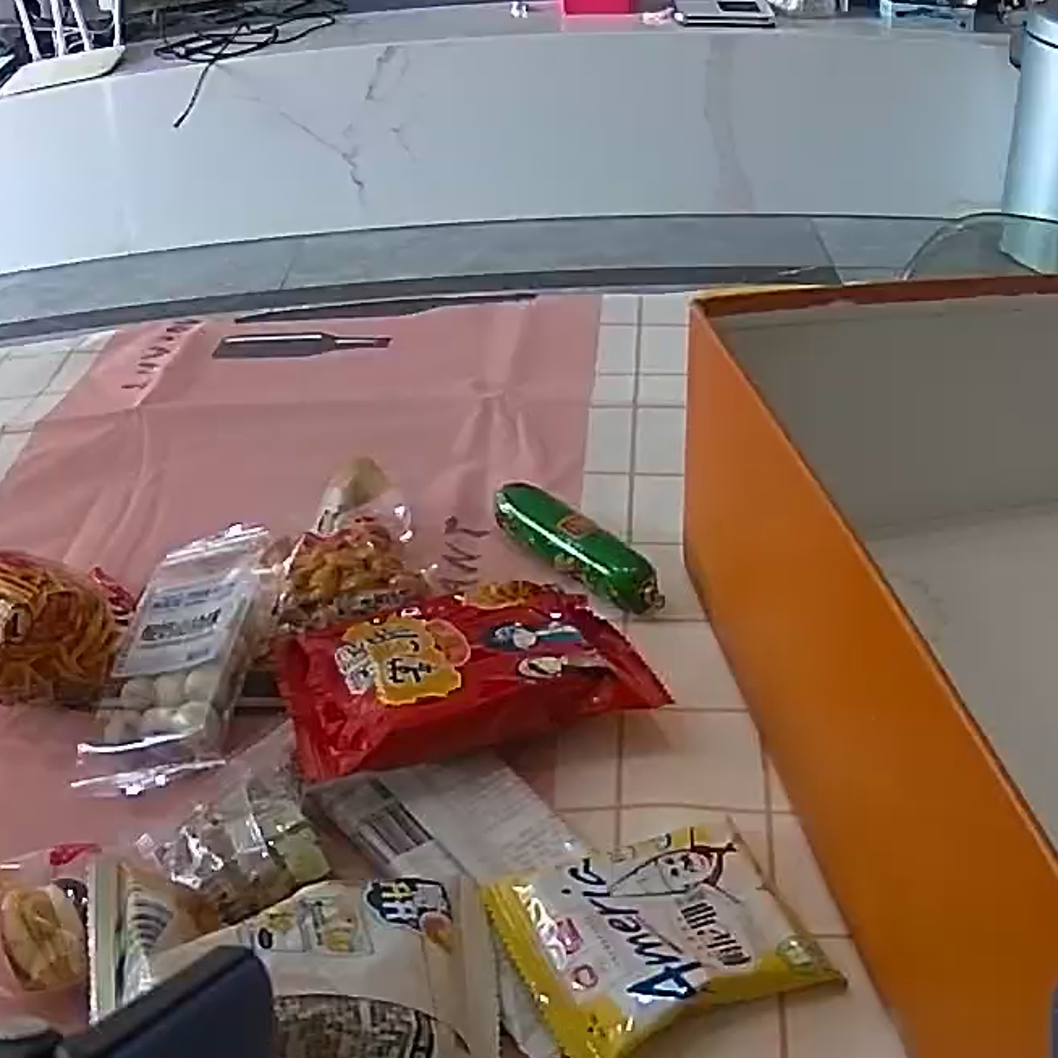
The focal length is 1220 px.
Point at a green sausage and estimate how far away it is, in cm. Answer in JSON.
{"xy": [579, 541], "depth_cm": 46.1}
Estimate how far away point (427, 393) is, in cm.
57.8
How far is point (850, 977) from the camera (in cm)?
34.4
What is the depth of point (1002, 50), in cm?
161.2
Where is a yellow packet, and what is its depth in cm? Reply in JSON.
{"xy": [654, 953], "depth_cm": 32.5}
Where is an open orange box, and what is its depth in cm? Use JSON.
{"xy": [911, 751], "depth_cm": 28.9}
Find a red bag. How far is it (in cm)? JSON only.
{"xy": [457, 677], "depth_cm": 38.5}
